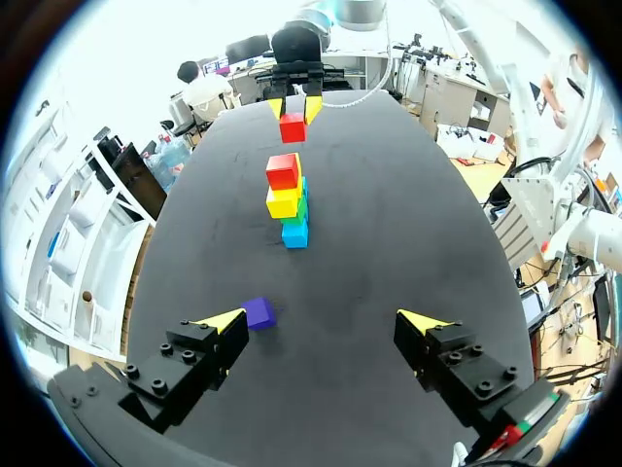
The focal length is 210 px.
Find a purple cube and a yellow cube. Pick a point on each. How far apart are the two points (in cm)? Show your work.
Purple cube: pixel (259, 313), depth ≈ 21.3 cm
Yellow cube: pixel (282, 201), depth ≈ 22.3 cm
Difference across the image ≈ 12.8 cm
Depth difference = 22.3 - 21.3 = 1.0 cm
Straight-line distance = √(difference across the image² + depth difference²) = √(12.8² + 1.0²) = 12.8 cm
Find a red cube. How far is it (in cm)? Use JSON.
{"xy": [282, 169], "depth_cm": 20.6}
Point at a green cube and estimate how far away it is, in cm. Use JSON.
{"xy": [288, 221], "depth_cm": 26.4}
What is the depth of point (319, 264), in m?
0.274
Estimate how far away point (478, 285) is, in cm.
22.9
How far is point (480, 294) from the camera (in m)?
0.221
